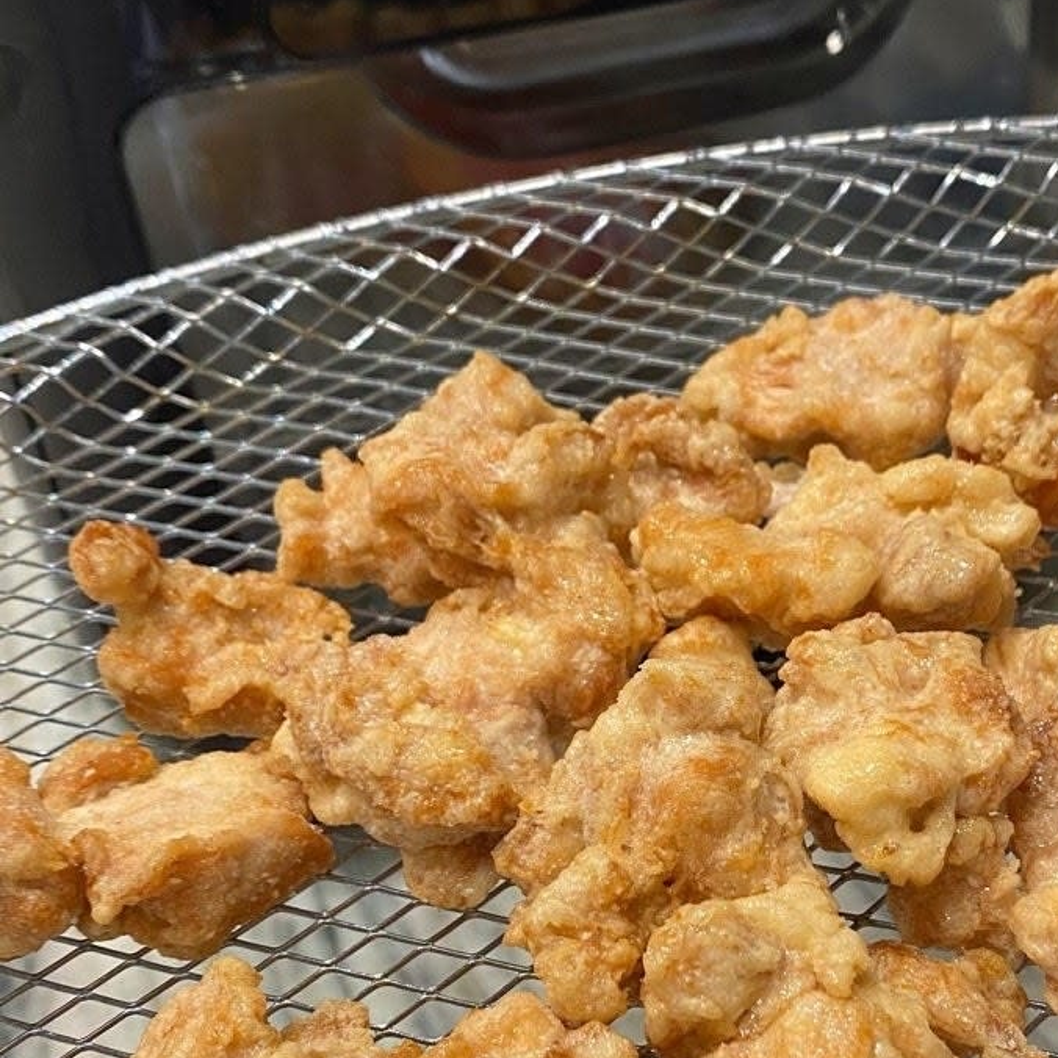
lens-to-air fryer handle distance: 65.7 centimeters
object width the air fryer handle: 2.9 centimeters
physical length of the air fryer handle: 12.5 centimeters
